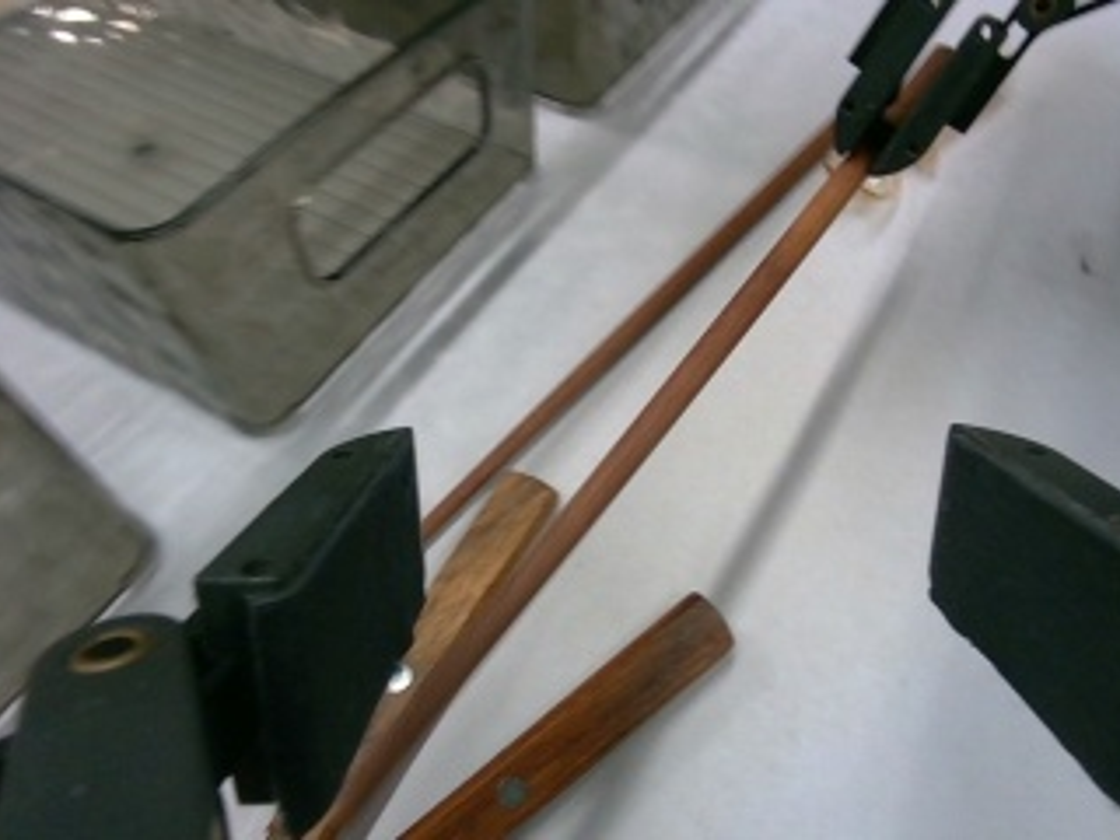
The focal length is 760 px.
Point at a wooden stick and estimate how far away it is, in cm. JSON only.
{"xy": [677, 649], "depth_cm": 17.7}
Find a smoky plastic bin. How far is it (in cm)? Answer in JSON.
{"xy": [257, 166], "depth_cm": 16.9}
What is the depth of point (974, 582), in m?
0.090
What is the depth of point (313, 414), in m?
0.222
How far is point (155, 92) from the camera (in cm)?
30.4
